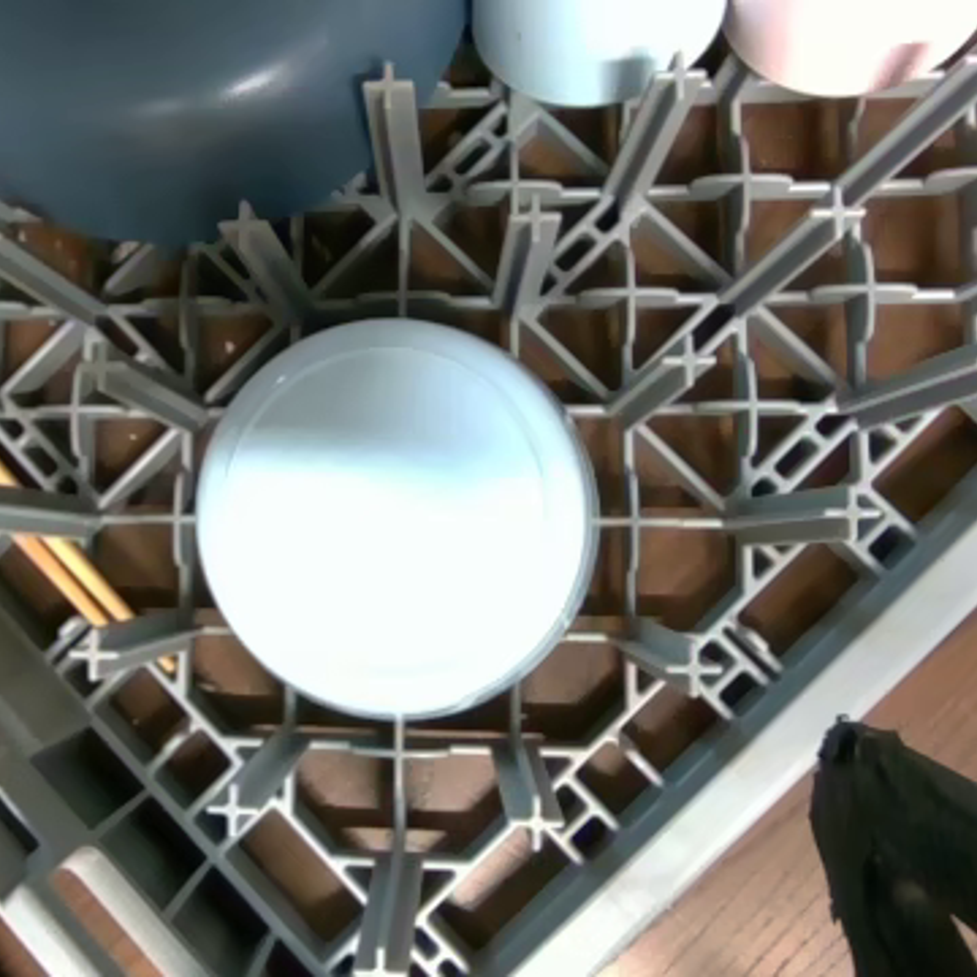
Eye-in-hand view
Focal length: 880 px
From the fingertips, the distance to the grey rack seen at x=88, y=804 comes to 20 cm.
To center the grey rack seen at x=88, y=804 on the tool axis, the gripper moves 8 cm to the left and 13 cm down.
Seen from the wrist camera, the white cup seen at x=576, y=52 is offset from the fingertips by 6 cm to the right.
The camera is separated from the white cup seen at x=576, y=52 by 25 cm.
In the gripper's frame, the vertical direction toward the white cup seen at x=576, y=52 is up.
